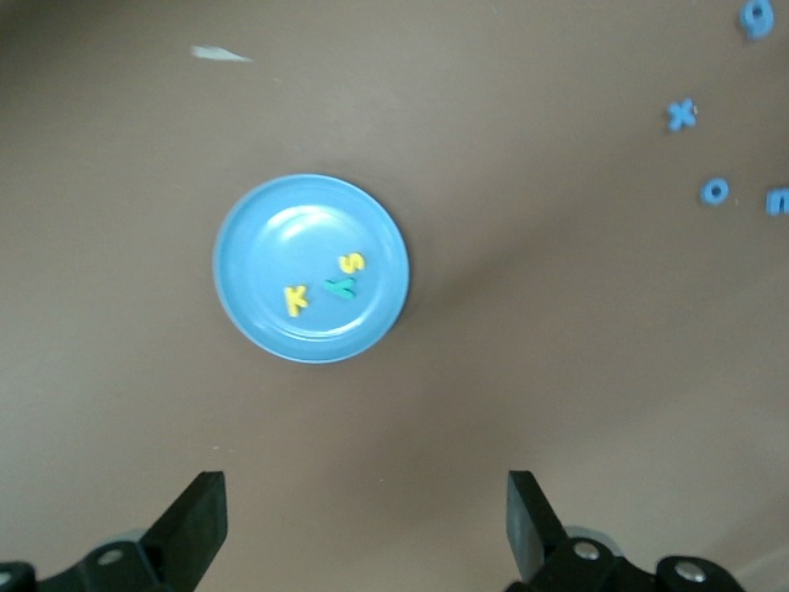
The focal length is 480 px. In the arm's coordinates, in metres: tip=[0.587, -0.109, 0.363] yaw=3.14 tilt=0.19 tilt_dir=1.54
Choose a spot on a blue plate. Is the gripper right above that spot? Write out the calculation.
Blue plate: at (311, 258)
Spot straight below the gripper: (389, 269)
Offset right in the picture: about -0.082 m
Offset up in the picture: about 0.012 m
Picture right, in the arm's axes = (cos(yaw), sin(yaw)) = (cos(3.14), sin(3.14)) = (-1.000, 0.002)
Picture up, in the arm's axes = (-sin(yaw), cos(yaw)) = (-0.002, -1.000)
Move = offset right * picture right + offset up * picture up = -0.082 * (-1.000, 0.002) + 0.012 * (-0.002, -1.000) = (0.082, -0.012) m
Goal = tip + move = (0.587, -0.109) + (0.082, -0.012) = (0.669, -0.121) m
Length of the move = sqrt(0.082^2 + (-0.012)^2) = 0.083 m
Lined up (within 0.02 m)? 0.083 >= 0.02, so no
